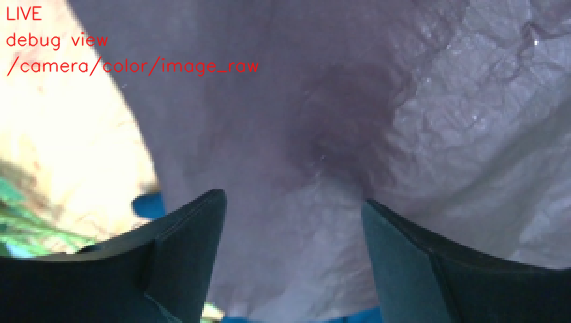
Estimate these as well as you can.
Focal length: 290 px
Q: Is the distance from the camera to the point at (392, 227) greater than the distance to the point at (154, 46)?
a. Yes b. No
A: b.
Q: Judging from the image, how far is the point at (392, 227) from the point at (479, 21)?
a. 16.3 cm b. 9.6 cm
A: b.
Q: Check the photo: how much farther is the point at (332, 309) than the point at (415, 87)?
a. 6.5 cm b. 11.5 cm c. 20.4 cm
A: a.
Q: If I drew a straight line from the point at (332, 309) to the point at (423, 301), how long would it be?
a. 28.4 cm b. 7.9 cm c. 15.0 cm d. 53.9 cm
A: c.
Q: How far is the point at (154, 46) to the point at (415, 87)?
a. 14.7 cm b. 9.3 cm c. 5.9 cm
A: a.
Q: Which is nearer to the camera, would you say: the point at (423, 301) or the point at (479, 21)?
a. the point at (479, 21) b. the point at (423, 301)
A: b.
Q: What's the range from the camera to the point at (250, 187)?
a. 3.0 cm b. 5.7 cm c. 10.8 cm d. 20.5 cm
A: d.
